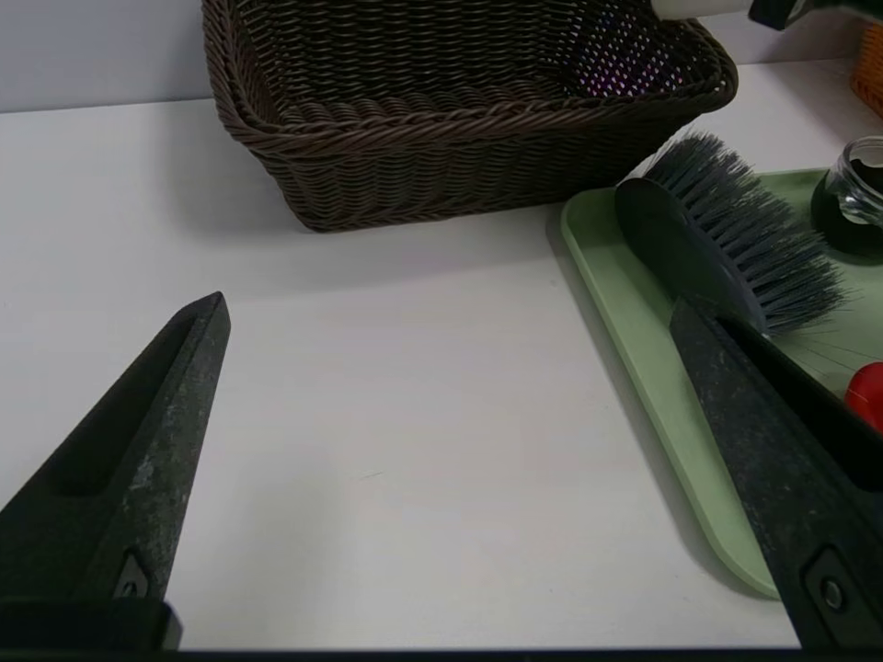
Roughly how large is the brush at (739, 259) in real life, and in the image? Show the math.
Real size ~ 13.4 cm
Opposite edges: (650, 167), (803, 325)
Apparent size = sqrt((803 - 650)**2 + (325 - 167)**2) = 220 px
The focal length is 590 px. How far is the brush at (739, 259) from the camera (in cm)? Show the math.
Depth = focal length * real size / apparent size = 590 * 13.4 / 220 = 35.9 cm
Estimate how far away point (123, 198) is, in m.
0.405
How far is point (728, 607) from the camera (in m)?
0.259
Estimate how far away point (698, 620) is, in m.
0.255
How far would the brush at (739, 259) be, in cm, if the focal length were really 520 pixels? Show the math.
Depth = focal length * real size / apparent size = 520 * 13.4 / 220 = 31.7 cm
